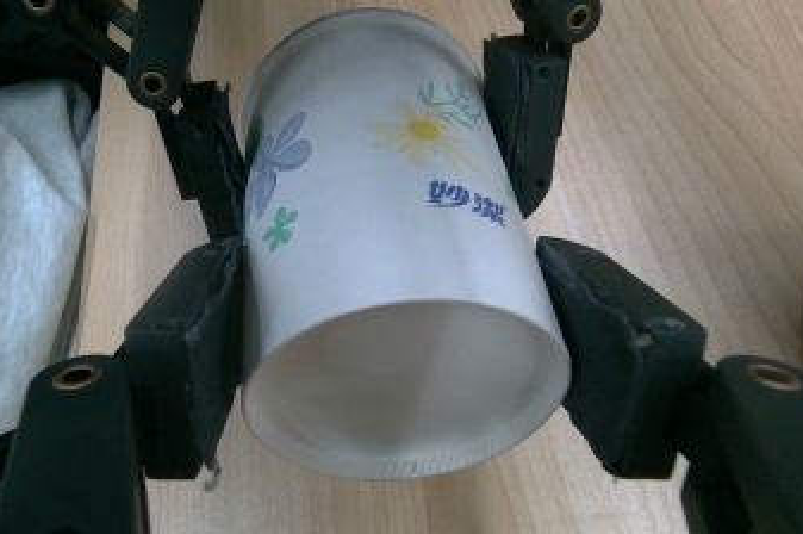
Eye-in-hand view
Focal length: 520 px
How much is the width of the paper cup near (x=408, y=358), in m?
0.045 m
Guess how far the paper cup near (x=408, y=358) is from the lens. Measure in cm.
7.2 cm
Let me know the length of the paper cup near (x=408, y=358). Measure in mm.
88 mm
